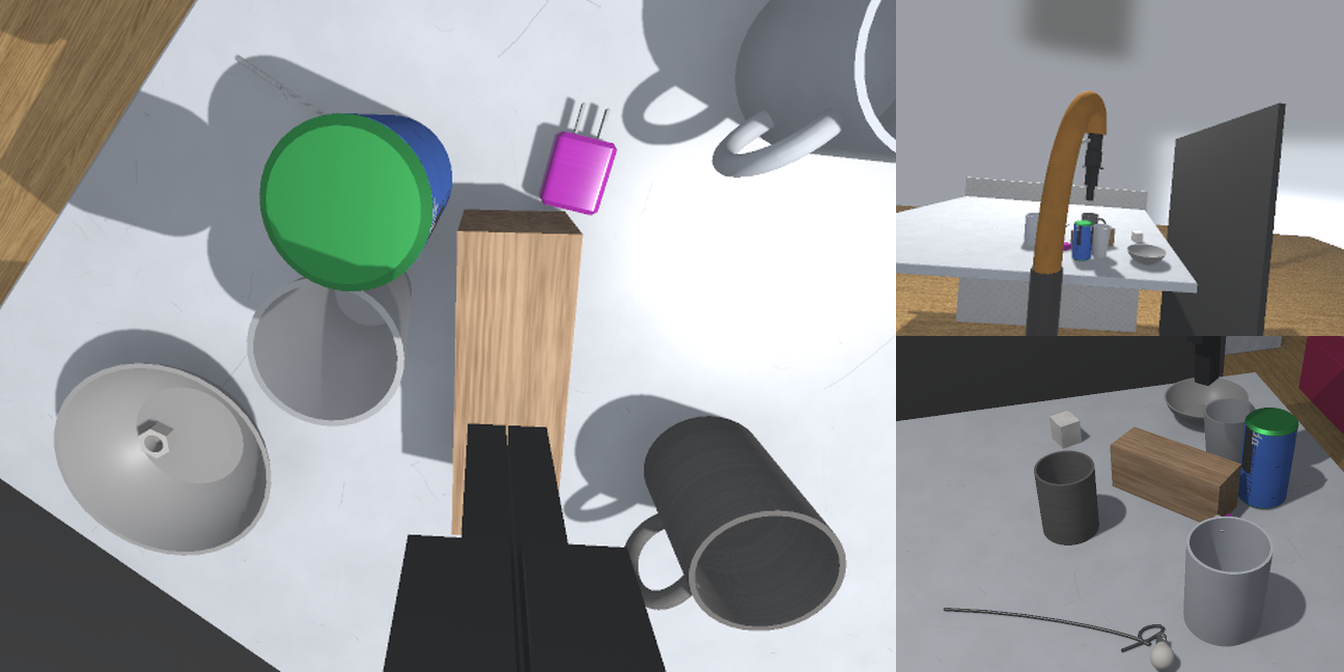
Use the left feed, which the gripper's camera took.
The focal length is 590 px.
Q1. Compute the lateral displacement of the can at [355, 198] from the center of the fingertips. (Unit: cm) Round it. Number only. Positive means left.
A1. +6

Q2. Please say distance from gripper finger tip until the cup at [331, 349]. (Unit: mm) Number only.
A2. 168

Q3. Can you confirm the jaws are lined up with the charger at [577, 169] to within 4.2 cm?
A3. No.

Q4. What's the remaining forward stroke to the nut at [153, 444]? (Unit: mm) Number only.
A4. 175

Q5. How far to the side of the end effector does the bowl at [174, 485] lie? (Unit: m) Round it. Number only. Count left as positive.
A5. +0.22

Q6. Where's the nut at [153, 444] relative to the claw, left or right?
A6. left

